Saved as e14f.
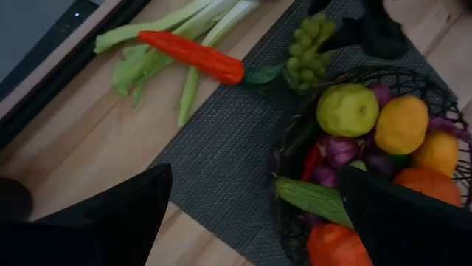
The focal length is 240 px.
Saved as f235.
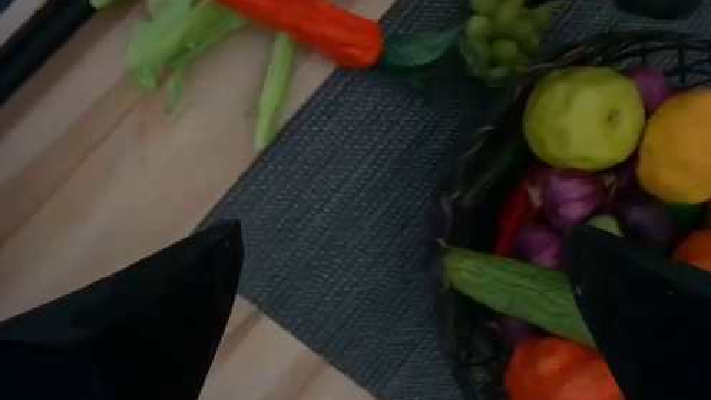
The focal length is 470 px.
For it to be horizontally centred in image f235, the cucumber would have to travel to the left.
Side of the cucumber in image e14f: right.
